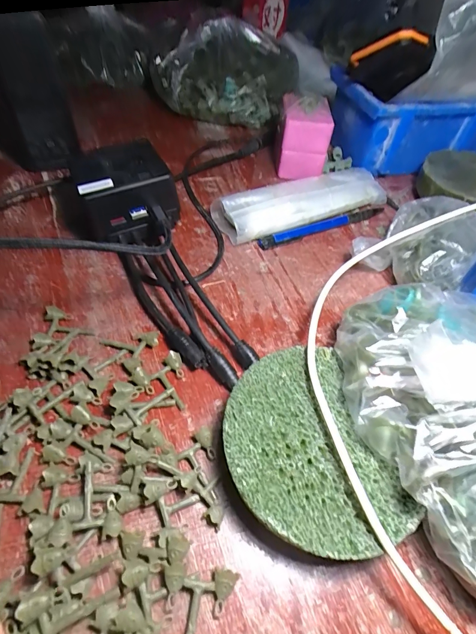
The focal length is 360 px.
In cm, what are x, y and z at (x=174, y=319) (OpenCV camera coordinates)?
(-4.7, 0.2, 26.1)

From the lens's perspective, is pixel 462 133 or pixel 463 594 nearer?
pixel 463 594

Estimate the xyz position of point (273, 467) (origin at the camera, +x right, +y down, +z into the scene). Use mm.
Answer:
(17, 75, 176)

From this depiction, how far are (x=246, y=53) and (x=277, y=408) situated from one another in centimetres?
44.7

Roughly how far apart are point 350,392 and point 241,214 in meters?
0.182

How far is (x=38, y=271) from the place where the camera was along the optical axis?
0.283 meters

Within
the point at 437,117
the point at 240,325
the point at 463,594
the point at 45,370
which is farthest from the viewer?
the point at 437,117

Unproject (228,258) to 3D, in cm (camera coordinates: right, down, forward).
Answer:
(-0.9, -5.1, 30.7)

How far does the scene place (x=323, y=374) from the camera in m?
0.214

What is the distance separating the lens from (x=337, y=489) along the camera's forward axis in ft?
0.571

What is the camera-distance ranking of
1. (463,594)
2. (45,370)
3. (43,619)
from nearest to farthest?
(43,619), (463,594), (45,370)

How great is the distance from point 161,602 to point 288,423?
3.91 inches

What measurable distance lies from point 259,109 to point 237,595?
48.2 cm

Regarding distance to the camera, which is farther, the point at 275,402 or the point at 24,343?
the point at 24,343

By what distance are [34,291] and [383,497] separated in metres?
0.268

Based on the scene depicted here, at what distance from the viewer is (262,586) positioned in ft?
0.549

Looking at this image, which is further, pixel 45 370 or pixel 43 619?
pixel 45 370

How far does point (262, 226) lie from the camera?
12.36 inches

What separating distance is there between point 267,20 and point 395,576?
0.683 meters

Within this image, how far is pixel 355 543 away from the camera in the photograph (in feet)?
0.522

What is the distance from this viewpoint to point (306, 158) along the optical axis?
14.62 inches

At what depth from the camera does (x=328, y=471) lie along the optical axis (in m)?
0.178

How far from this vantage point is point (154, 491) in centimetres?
17.8
